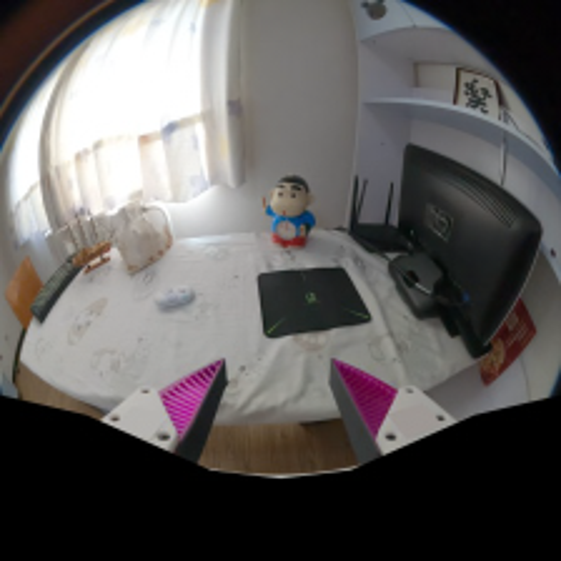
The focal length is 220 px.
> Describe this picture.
A gripper faces a table with a pale cloth, holding a cartoon figurine, a black mat, a computer mouse, a bag and a monitor beside a bright curtained window.
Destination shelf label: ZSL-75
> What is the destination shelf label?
ZSL-75
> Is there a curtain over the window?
Yes, a light curtain hangs over the window.
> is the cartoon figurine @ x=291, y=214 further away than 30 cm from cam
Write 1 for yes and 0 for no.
1
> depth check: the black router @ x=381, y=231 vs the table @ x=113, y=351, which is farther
the black router
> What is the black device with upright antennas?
It is a router.
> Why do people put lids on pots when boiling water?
A lid traps heat, so the water boils faster.
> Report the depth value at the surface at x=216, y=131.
68.3 cm
